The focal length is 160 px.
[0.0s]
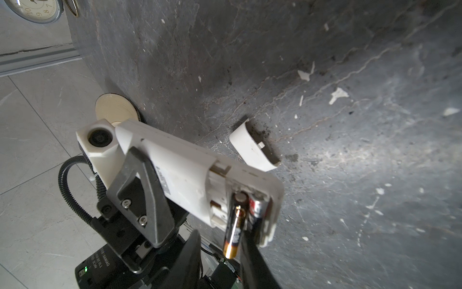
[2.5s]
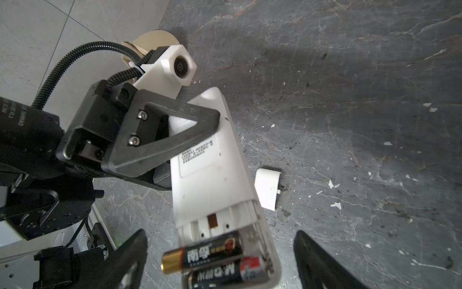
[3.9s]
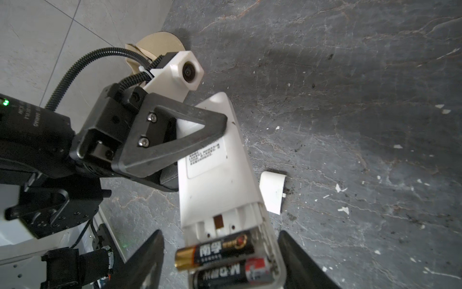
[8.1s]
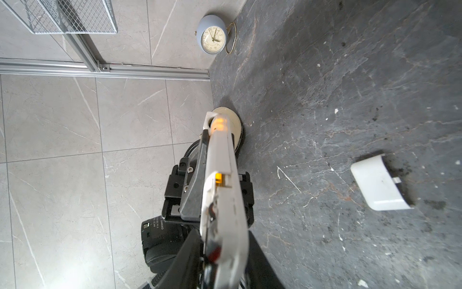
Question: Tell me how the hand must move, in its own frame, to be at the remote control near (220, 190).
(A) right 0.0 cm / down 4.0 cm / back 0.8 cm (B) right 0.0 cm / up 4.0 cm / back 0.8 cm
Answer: (B)

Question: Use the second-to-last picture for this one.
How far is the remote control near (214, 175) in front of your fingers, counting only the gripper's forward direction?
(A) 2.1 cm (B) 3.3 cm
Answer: (A)

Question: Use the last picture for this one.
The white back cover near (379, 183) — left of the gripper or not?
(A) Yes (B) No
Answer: (B)

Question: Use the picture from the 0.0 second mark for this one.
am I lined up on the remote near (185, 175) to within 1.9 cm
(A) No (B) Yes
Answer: (A)

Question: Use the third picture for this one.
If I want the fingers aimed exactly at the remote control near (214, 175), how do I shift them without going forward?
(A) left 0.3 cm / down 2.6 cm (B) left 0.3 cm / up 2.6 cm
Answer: (B)

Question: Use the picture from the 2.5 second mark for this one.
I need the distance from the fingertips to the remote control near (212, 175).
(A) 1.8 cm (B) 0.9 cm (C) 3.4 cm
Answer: (C)

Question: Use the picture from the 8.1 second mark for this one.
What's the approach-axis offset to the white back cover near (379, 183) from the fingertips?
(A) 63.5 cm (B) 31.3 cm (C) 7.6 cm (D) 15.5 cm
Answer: (C)

